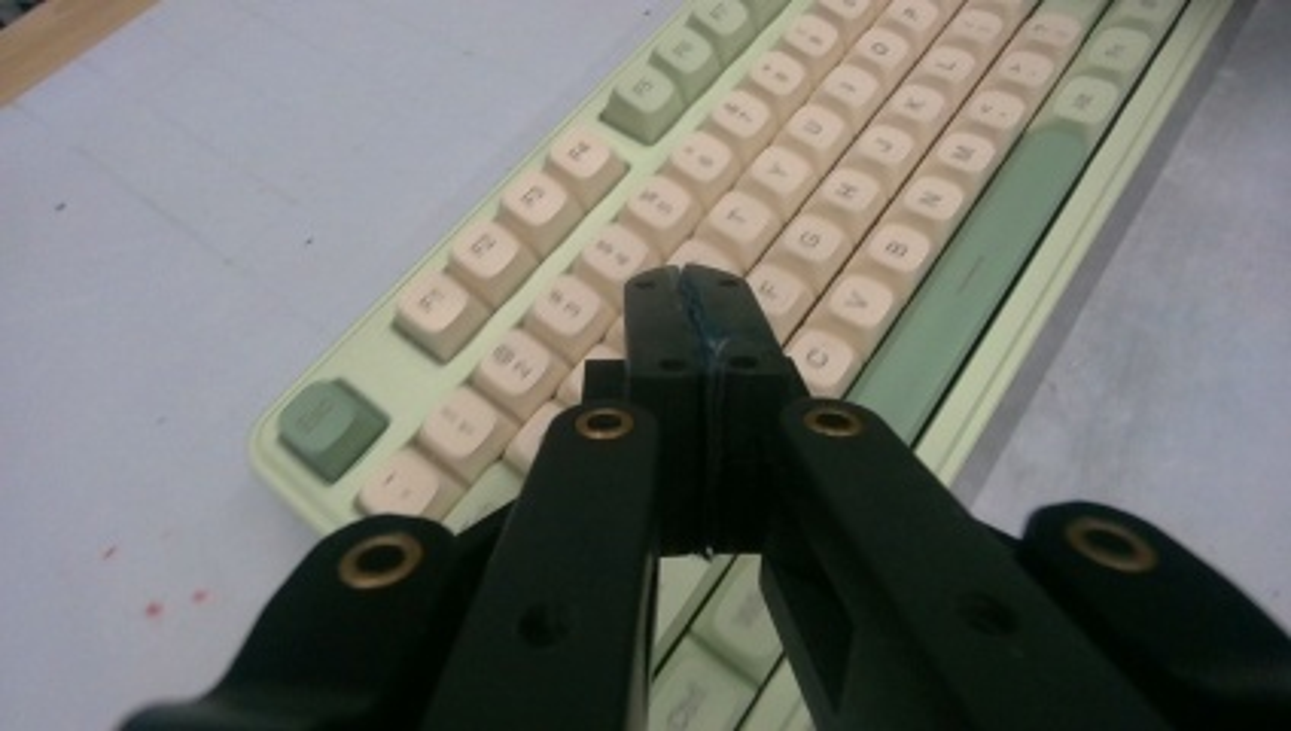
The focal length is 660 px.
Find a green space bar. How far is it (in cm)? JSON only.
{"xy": [911, 370], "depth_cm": 15.3}
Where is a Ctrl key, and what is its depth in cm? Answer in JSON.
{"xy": [330, 418], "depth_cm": 15.0}
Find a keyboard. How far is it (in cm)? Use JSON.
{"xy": [872, 153], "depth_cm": 17.8}
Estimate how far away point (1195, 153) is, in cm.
20.5
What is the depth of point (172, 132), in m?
0.256
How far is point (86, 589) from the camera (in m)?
0.176
